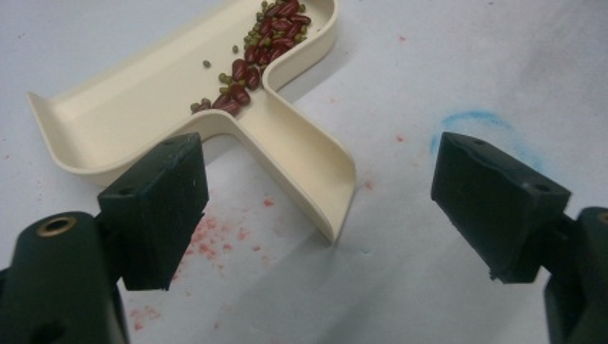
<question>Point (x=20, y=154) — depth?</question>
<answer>roughly 183 mm</answer>
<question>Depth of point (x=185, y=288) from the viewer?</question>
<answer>roughly 131 mm</answer>
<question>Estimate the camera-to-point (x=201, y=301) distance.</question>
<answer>roughly 127 mm</answer>
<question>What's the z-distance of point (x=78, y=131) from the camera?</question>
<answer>roughly 186 mm</answer>
